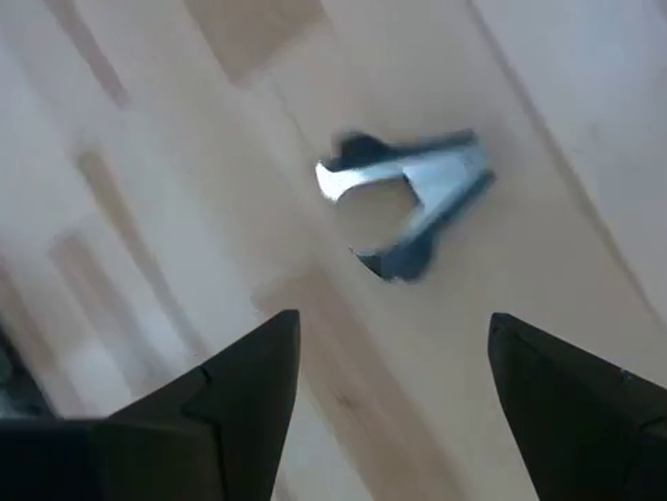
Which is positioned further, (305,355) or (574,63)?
(305,355)

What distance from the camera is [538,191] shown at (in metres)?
0.152

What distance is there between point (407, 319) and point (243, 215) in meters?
0.080

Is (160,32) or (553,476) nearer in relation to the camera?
(553,476)

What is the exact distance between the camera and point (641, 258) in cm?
14.5

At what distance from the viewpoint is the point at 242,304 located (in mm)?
198

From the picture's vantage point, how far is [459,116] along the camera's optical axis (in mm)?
156

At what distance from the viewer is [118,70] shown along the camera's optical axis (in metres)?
0.199

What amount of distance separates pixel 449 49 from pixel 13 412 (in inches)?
10.93

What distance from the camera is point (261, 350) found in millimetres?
83

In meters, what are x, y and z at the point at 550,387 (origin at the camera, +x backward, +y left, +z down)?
(-0.075, -0.037, 0.023)

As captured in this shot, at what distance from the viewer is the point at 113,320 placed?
22.4cm

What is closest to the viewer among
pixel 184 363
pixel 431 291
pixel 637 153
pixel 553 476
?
pixel 553 476

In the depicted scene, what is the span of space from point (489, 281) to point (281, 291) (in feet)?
0.276

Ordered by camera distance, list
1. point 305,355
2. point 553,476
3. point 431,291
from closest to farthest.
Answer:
point 553,476
point 431,291
point 305,355

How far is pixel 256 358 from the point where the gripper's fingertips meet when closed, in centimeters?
4.2

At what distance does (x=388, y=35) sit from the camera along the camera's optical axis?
0.525 ft

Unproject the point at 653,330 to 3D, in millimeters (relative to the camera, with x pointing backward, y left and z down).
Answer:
(-147, -109, 27)

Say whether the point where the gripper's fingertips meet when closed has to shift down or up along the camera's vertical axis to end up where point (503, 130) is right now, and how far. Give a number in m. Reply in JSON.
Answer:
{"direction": "up", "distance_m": 0.061}

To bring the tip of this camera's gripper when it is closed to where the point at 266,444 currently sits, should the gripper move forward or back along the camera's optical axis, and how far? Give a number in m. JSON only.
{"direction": "back", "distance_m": 0.028}

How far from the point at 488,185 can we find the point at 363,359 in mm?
85

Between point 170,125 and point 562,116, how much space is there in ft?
0.504

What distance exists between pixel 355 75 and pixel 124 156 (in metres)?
0.111

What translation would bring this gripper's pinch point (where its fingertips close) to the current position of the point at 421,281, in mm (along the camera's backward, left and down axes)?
(-62, -18, -7)

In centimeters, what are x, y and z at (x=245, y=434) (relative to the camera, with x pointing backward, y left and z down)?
(-6.9, 1.3, 2.8)

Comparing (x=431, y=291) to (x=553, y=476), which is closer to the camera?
(x=553, y=476)

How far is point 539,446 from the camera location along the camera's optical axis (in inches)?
3.14
